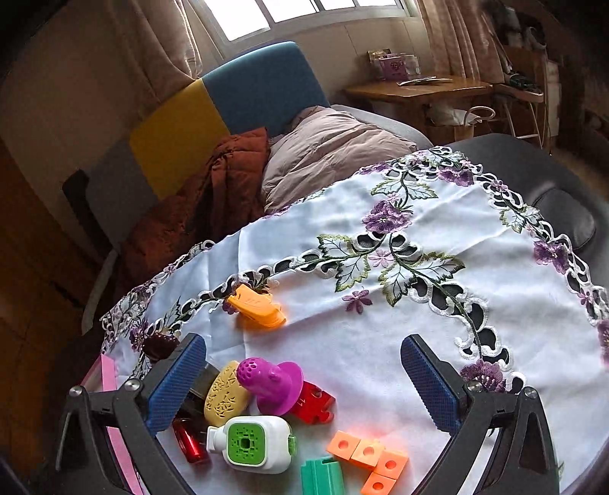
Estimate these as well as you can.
(1) Please tell me the depth of the tablecloth located at column 380, row 335 as seen from the camera. Roughly is fine. Spell it out.
Solution: Twenty centimetres.
(2) The point at column 227, row 273 is how far from the camera? Roughly is fine. Spell it out.
Solution: Thirty-three centimetres.
(3) For this image, determine the depth of the point at column 177, row 249. Roughly is fine. Spell it out.
Solution: Fifty-six centimetres.
(4) depth of the point at column 340, row 166
Roughly is fine. Spell it out.
Solution: Forty-three centimetres.
(5) So how far away from us is the point at column 184, row 214 in this picture? Roughly is fine. Spell it out.
Solution: Sixty centimetres.
(6) Say which is more distant from the camera: the point at column 281, row 237 or the point at column 111, row 273.
Solution: The point at column 111, row 273.
(7) What's the depth of the point at column 332, row 209 in this frame? Roughly is fine. Spell it out.
Solution: Thirty-three centimetres.
(8) Not the pixel distance, the real one: how far is the point at column 340, row 166 from the tablecloth located at column 380, row 335? Roughly is fine. Spell it out.
Solution: Thirty-five centimetres.
